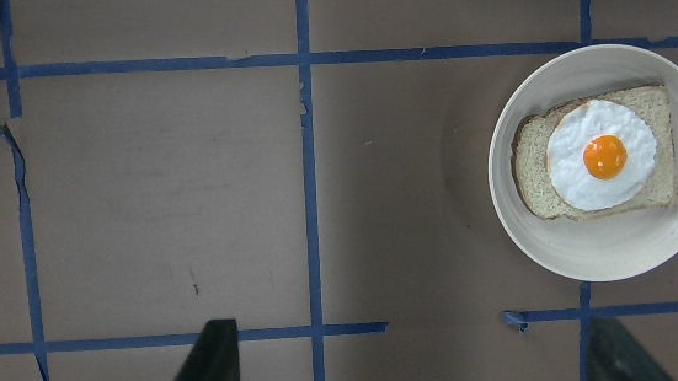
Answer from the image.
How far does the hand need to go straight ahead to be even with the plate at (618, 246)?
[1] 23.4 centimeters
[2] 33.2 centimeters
[2] 33.2 centimeters
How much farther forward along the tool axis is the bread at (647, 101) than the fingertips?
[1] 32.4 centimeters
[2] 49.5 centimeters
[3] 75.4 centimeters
[1] 32.4 centimeters
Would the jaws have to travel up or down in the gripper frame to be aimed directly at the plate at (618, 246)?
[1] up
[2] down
[2] down
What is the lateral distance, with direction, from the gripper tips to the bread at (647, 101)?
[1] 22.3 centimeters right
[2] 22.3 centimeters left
[1] 22.3 centimeters right
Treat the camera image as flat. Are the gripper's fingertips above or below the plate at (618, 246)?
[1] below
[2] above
[1] below
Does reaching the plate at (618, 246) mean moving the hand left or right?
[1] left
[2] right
[2] right
